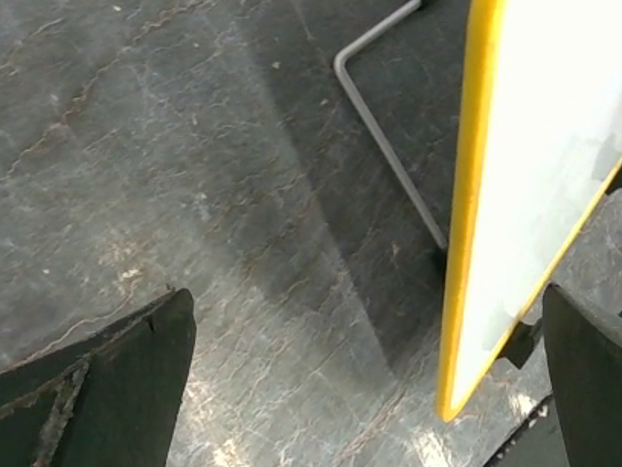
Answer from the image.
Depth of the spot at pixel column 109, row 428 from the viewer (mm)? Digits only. 104
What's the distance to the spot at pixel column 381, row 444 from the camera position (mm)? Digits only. 263
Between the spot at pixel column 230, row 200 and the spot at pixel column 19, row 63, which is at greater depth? spot at pixel column 230, row 200
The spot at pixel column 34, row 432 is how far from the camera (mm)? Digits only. 83
